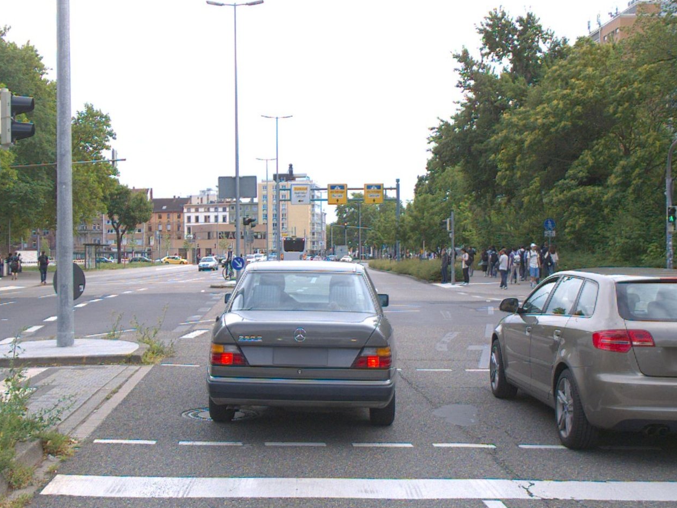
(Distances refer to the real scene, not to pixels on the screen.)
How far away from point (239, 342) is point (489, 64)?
216 feet

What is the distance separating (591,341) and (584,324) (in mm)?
154

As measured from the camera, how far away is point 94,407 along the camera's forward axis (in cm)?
841

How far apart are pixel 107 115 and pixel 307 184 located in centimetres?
1829

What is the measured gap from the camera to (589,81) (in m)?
44.7

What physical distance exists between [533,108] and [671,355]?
48.4 m

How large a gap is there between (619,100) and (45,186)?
36825mm

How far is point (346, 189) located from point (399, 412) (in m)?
70.2

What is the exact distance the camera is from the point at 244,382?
6.77 meters

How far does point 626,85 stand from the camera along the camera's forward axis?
45049 mm

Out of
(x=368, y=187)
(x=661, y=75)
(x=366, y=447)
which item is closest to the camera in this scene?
(x=366, y=447)

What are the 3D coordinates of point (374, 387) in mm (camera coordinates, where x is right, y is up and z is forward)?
(273, -983, 6751)

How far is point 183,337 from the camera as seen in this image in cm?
1591

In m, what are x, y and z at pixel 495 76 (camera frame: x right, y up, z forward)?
(11.56, 12.48, 64.81)

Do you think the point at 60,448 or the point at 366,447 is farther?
the point at 366,447

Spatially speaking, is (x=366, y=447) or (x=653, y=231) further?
(x=653, y=231)

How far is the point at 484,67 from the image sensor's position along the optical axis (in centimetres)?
6341

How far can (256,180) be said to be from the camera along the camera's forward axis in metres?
39.5

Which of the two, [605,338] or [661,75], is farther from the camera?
[661,75]

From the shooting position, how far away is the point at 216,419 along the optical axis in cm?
758

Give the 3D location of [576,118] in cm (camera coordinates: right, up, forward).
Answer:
(1245, 679, 4635)

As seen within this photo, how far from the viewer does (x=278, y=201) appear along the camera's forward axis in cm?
7215

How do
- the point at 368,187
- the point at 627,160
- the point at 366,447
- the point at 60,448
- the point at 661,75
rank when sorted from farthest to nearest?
the point at 368,187 → the point at 627,160 → the point at 661,75 → the point at 366,447 → the point at 60,448
